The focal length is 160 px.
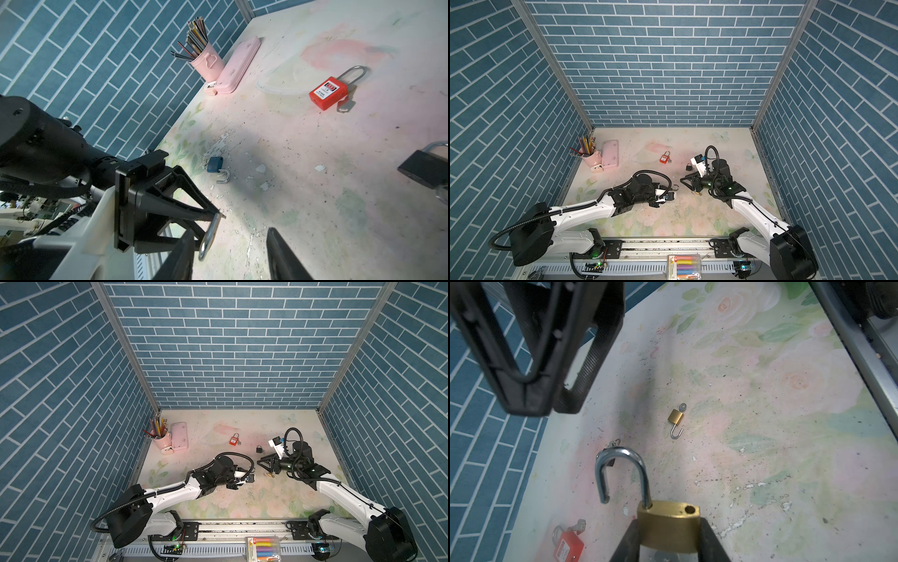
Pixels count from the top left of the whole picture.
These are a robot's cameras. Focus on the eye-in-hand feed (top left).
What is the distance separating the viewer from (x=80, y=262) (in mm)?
105

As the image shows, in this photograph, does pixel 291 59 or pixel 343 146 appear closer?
pixel 343 146

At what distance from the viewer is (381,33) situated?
0.938 ft

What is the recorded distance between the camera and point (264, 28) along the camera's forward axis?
0.57 metres

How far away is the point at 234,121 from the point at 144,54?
444 mm

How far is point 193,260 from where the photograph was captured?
9.0cm

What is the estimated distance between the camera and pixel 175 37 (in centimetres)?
61.4

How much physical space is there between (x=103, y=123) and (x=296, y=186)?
0.70 m

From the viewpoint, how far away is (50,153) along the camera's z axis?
14.2 cm

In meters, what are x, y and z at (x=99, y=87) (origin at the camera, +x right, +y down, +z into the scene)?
(-0.453, -0.195, 0.557)

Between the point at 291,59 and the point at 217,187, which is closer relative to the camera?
the point at 217,187

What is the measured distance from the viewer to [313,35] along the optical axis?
1.283 ft

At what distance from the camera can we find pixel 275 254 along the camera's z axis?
0.242 ft

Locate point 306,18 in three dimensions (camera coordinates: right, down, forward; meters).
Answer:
(0.221, -0.339, 0.443)

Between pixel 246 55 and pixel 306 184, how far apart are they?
41.6 cm

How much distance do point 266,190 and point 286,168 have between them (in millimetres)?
50

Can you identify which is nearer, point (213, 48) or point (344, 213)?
point (344, 213)
